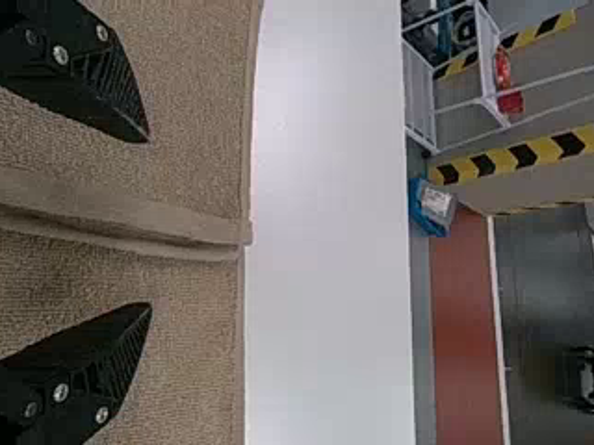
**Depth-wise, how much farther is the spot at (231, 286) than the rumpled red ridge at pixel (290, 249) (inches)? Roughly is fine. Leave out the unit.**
No rumpled red ridge in view

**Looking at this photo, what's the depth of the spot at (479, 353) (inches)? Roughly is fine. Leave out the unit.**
96

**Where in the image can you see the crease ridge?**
(104, 217)

